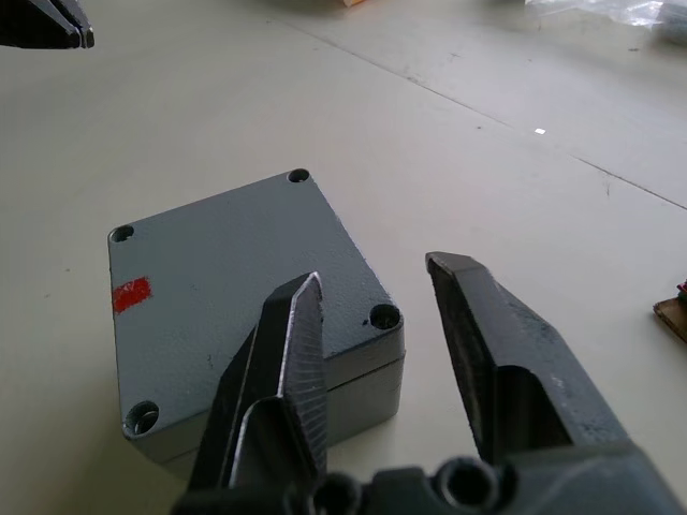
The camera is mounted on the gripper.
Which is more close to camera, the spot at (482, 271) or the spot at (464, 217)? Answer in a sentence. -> The spot at (482, 271) is in front.
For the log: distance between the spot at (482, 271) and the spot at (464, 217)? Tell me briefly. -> 115 mm or so.
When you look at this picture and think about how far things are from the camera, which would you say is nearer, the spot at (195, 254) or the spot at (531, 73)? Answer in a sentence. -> The spot at (195, 254) is in front.
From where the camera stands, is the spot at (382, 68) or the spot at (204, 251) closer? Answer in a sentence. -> It's the spot at (204, 251).
